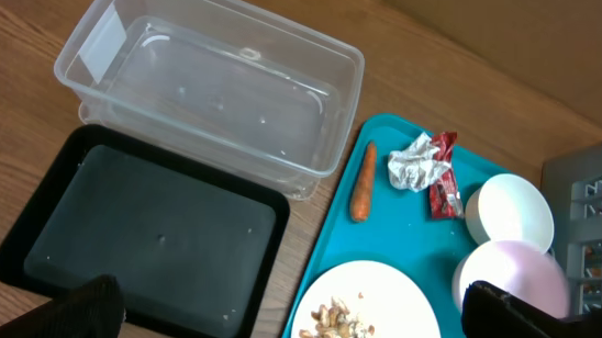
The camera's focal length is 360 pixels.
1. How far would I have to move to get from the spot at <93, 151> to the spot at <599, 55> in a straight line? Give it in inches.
29.6
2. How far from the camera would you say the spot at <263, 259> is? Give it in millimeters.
438
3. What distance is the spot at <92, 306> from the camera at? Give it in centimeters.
8.0
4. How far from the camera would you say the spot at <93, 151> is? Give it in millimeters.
435
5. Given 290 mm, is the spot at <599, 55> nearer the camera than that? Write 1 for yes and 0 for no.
0
